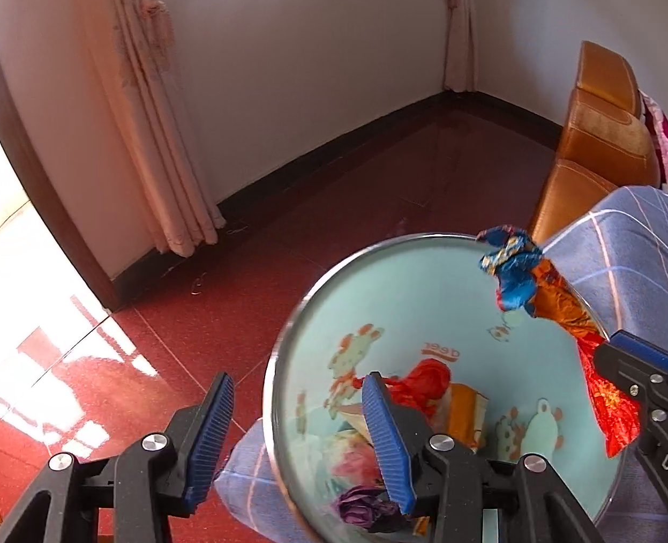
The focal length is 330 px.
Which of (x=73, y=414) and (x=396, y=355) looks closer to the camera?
(x=396, y=355)

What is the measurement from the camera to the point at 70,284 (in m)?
0.976

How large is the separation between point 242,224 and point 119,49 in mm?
785

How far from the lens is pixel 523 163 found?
5.455 feet

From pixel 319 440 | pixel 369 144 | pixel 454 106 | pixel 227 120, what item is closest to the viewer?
pixel 319 440

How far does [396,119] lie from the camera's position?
1.754 m

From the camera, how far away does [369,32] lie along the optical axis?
4.075 feet

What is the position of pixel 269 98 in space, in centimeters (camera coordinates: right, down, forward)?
(-21.0, -61.7, 104.1)

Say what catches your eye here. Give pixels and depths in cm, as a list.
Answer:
- red floor (189, 353): 82.1 cm
- round pale-green basin (409, 299): 25.4 cm

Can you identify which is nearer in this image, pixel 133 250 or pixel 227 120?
pixel 133 250

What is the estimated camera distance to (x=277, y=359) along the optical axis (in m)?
0.158

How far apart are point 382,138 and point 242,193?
91.7 cm

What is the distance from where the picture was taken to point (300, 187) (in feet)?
4.461

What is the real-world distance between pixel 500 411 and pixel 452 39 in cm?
240.3

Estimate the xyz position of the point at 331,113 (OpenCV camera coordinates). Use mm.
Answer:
(5, -694, 1342)

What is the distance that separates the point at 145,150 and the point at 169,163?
77 mm

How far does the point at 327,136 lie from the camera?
4.582 ft

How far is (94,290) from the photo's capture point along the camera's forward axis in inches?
32.22
